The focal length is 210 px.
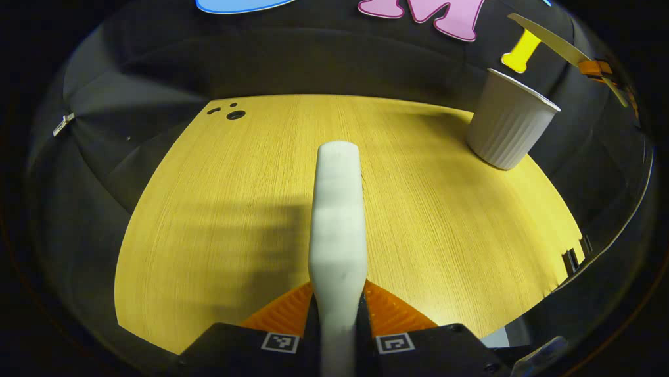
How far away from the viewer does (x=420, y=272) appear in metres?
0.257

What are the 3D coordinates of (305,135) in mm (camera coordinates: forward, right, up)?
(454, -66, 134)

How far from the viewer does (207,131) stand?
453 mm

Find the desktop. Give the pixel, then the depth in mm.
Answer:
(211, 209), 302 mm

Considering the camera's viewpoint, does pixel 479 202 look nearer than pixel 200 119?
Yes

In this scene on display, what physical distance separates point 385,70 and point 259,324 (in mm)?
679

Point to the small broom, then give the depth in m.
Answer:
(339,209), 0.128 m

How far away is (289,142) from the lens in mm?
433

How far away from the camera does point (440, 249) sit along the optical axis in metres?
0.282

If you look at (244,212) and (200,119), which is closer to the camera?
(244,212)

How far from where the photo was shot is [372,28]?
38.3cm

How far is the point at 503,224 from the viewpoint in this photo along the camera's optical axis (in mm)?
316

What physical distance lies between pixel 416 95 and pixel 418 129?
202 mm

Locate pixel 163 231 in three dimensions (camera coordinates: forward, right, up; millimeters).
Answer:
(259, -284, -82)

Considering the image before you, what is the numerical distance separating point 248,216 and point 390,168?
275 millimetres

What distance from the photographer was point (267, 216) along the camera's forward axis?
30.5 cm

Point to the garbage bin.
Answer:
[510, 120]

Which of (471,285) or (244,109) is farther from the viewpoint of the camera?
(244,109)

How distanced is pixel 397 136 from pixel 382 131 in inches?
1.60

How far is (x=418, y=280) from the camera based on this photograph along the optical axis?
0.814 ft
